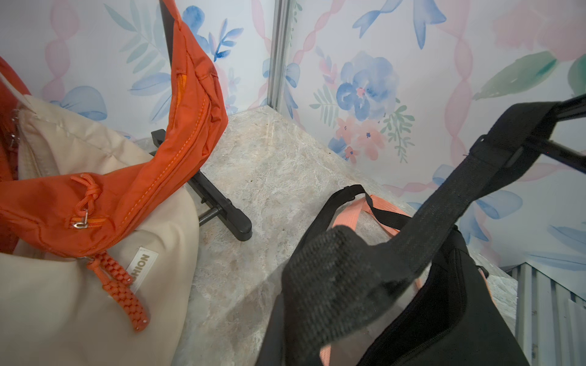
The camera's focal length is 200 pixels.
Work out how far the surface at (189, 152) is from the camera's viewpoint.
=> Roughly 24.2cm.
Work out how far the surface at (112, 220) is from the camera's viewpoint.
=> Roughly 21.4cm.
Work out how far the surface at (115, 260) is from the camera's viewpoint.
=> Roughly 25.3cm.
Work out how far the surface at (164, 332) is from the camera's viewpoint.
=> Roughly 22.8cm.
Work out how far the surface at (81, 103) is from the camera's viewpoint.
=> Roughly 37.1cm.
Work out how far the surface at (356, 42) is from the camera's viewpoint.
=> Roughly 46.2cm.
